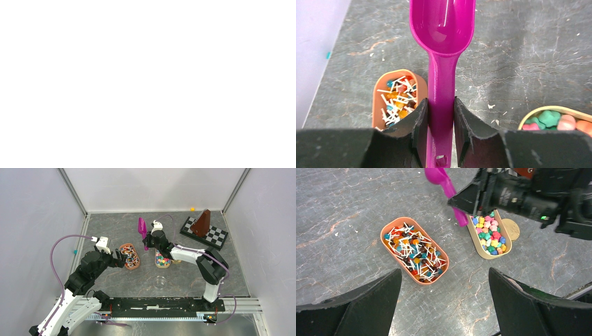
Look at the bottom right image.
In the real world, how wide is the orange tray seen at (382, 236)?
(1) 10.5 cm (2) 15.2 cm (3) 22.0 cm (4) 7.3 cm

(1)

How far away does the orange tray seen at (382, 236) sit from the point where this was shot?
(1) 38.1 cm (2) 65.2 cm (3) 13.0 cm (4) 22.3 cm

(1)

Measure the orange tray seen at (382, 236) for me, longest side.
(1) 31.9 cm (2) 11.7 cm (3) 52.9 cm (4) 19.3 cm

(4)

